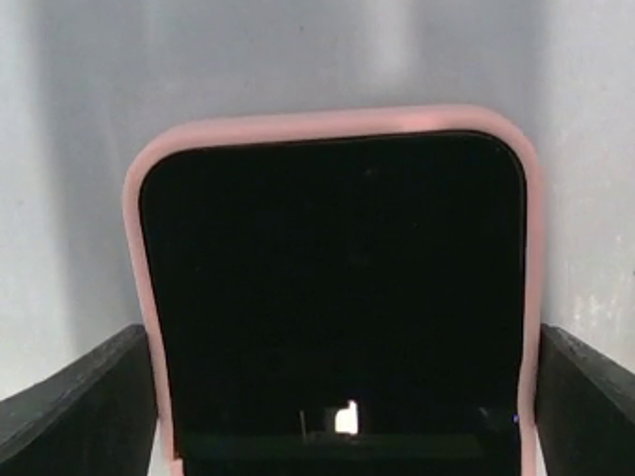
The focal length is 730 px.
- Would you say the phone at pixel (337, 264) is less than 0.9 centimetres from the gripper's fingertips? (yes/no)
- No.
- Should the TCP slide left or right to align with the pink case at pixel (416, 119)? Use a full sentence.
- In the photo, the pink case at pixel (416, 119) is found to the right of the gripper.
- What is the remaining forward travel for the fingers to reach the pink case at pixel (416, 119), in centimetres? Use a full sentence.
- Moving straight along its axis, the tool tip reaches the level of the pink case at pixel (416, 119) after 2.0 centimetres.
